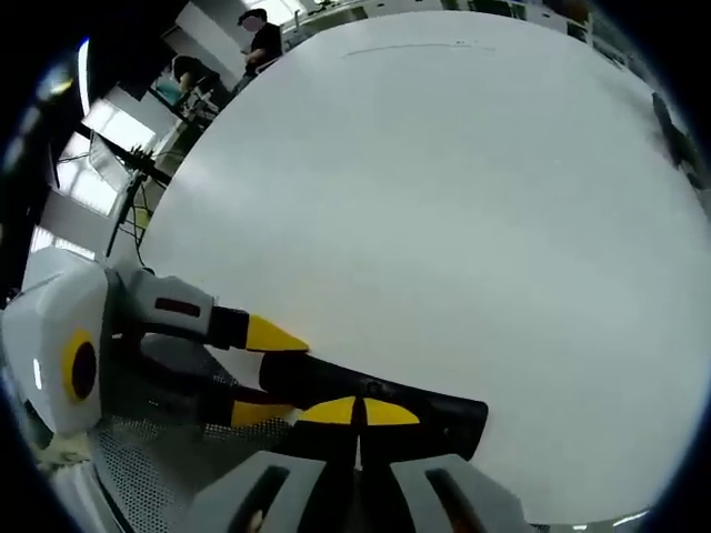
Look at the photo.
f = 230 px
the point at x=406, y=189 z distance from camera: 16.5 cm.
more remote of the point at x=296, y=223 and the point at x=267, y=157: The point at x=267, y=157.
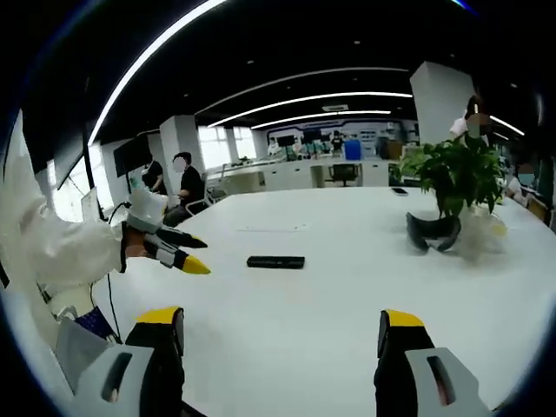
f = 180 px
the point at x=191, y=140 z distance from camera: 331.1 cm.
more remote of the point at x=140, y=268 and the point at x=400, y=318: The point at x=140, y=268.
